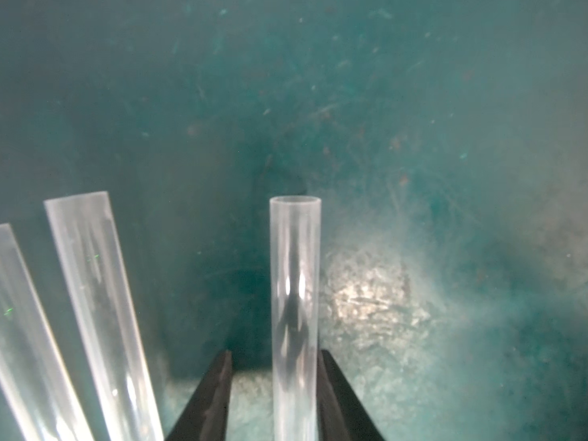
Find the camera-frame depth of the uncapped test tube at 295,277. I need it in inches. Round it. 3 in
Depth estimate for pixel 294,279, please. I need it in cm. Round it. 9 cm
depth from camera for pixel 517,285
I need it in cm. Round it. 10 cm
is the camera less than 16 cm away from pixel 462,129 yep
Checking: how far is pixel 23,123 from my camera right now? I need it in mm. 71 mm
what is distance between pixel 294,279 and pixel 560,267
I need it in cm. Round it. 9 cm
